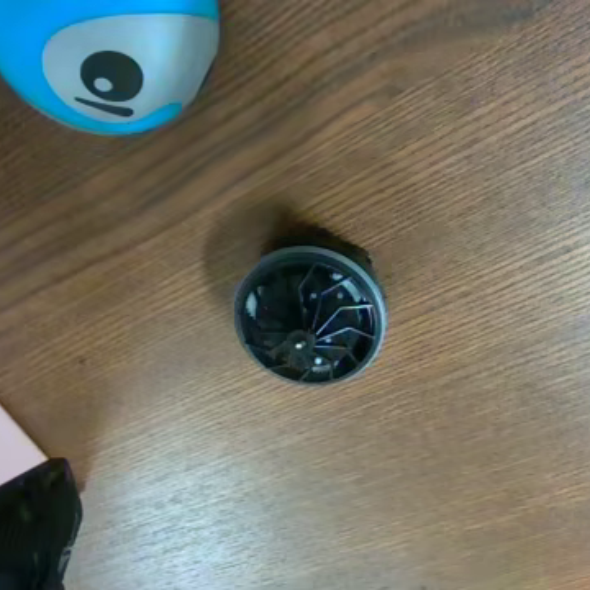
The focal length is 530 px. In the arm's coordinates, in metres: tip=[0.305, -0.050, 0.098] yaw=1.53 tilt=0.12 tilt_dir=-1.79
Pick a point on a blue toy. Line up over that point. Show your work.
Blue toy: pixel (104, 59)
Going straight down, the gripper lands at: (366, 294)
Error right in the image ≈ -0.060 m
Error up in the image ≈ 0.072 m
Image right, in the arm's axes = (cos(yaw), sin(yaw)) = (cos(1.53), sin(1.53)) = (0.041, 0.999)
Image up, in the arm's axes = (-sin(yaw), cos(yaw)) = (-0.999, 0.041)
Move = error right × image right + error up × image up = -0.060 × (0.041, 0.999) + 0.072 × (-0.999, 0.041) = (-0.074, -0.057) m
Goal = tip + move = (0.305, -0.050) + (-0.074, -0.057) = (0.231, -0.107) m
Distance to move = √((-0.074)² + (-0.057)²) = 0.093 m
Lined up before the move (within 0.02 m)? 0.093 ≥ 0.02, so no
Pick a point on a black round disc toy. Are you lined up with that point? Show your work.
Black round disc toy: pixel (308, 305)
Going straight down, the gripper lands at: (366, 294)
Error right in the image ≈ -0.019 m
Error up in the image ≈ -0.004 m
Image right, in the arm's axes = (cos(yaw), sin(yaw)) = (cos(1.53), sin(1.53)) = (0.041, 0.999)
Image up, in the arm's axes = (-sin(yaw), cos(yaw)) = (-0.999, 0.041)
Move = error right × image right + error up × image up = -0.019 × (0.041, 0.999) + (-0.004) × (-0.999, 0.041) = (0.003, -0.019) m
Goal = tip + move = (0.305, -0.050) + (0.003, -0.019) = (0.308, -0.069) m
Distance to move = √(0.003² + (-0.019)²) = 0.019 m
Lined up (within 0.02 m)? 0.019 < 0.02, so yes
